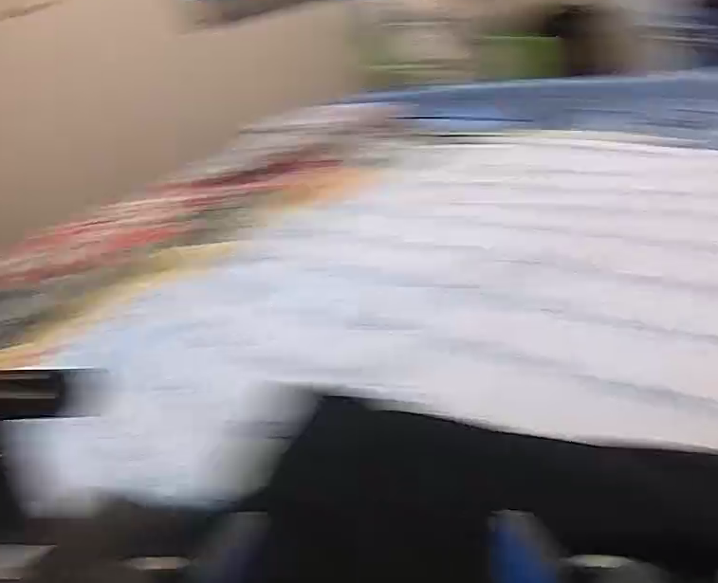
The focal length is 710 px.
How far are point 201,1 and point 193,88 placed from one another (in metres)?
0.342

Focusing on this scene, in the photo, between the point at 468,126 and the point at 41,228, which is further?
the point at 41,228

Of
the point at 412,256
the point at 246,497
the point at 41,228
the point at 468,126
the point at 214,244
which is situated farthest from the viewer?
the point at 41,228

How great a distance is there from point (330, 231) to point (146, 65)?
1832 millimetres

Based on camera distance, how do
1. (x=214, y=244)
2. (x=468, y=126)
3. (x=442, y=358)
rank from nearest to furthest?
(x=442, y=358) → (x=214, y=244) → (x=468, y=126)

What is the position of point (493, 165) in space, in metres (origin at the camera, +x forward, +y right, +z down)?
(0.930, 0.178, -0.171)

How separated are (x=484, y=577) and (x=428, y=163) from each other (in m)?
0.828

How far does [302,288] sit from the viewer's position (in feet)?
2.158

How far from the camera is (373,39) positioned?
8.755ft

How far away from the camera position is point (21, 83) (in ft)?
6.888

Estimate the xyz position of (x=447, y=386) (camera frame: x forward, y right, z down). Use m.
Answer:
(0.424, 0.053, 0.057)

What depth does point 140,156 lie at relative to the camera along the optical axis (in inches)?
93.27

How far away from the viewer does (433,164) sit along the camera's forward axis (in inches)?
40.11

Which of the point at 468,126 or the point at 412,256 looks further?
the point at 468,126

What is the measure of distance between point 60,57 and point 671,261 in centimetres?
221.0

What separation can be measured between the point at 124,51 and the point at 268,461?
224.0cm

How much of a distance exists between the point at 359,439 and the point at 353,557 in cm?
9.5

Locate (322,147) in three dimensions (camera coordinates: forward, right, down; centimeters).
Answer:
(143.8, -7.5, -29.7)

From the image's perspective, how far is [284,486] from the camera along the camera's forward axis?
0.365m

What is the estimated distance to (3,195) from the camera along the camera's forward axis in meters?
2.122

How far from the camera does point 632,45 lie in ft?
9.266

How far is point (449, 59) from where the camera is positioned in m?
2.619

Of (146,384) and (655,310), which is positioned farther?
(146,384)
